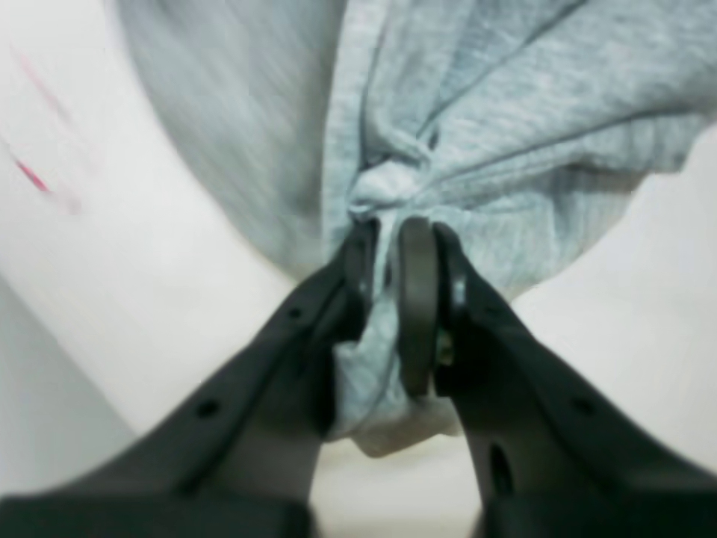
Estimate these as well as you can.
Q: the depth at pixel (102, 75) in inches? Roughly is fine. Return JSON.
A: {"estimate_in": 11}
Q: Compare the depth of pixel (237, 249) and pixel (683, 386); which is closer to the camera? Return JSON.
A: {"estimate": "pixel (683, 386)"}
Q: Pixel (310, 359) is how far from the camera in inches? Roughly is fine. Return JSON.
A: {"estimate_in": 3}
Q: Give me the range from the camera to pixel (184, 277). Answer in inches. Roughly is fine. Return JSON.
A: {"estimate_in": 12}
